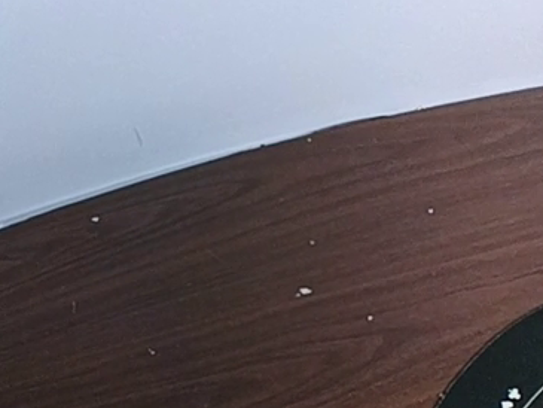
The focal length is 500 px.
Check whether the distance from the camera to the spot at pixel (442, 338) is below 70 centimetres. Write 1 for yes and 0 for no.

1

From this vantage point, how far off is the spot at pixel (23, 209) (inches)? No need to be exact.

19 inches

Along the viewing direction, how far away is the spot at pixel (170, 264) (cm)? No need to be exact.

41 centimetres

